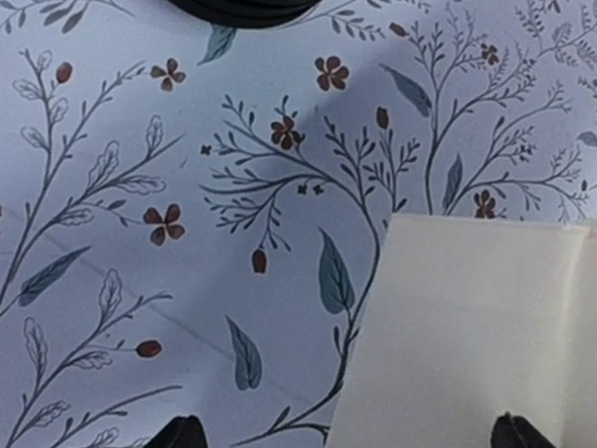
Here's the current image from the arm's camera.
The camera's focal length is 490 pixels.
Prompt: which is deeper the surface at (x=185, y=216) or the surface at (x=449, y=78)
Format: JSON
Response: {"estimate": "surface at (x=449, y=78)"}

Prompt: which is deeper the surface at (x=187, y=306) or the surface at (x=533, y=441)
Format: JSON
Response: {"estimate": "surface at (x=187, y=306)"}

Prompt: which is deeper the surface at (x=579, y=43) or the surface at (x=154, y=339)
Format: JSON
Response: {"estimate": "surface at (x=579, y=43)"}

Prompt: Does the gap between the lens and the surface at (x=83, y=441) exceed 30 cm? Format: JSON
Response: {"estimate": false}

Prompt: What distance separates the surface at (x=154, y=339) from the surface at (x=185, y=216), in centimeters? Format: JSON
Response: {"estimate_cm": 4.3}

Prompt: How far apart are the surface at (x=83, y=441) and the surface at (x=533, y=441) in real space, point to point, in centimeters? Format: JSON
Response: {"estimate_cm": 13.3}

